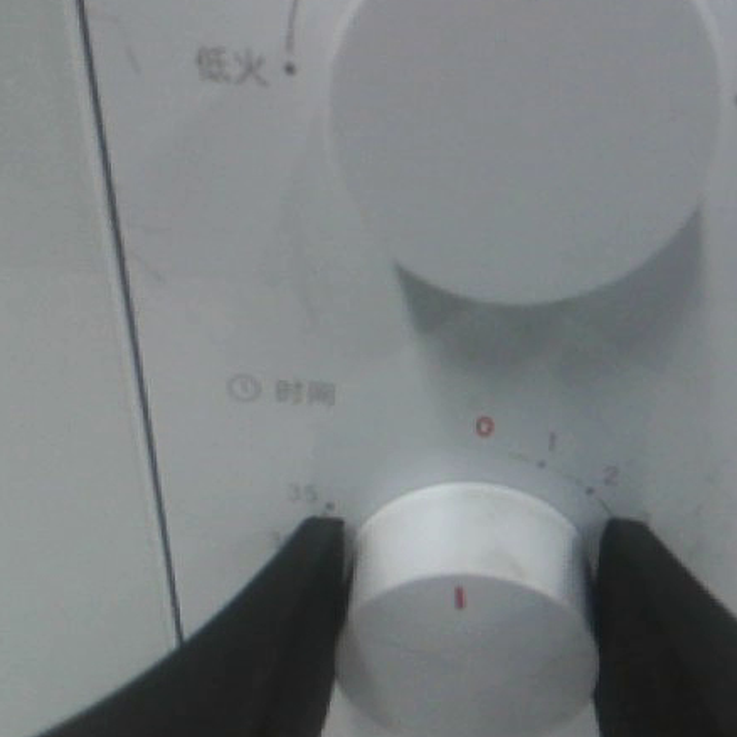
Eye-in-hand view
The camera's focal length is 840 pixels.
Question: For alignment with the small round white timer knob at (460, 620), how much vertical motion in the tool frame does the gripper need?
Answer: 8 millimeters up

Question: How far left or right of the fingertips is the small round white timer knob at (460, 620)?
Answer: 6 millimeters to the left

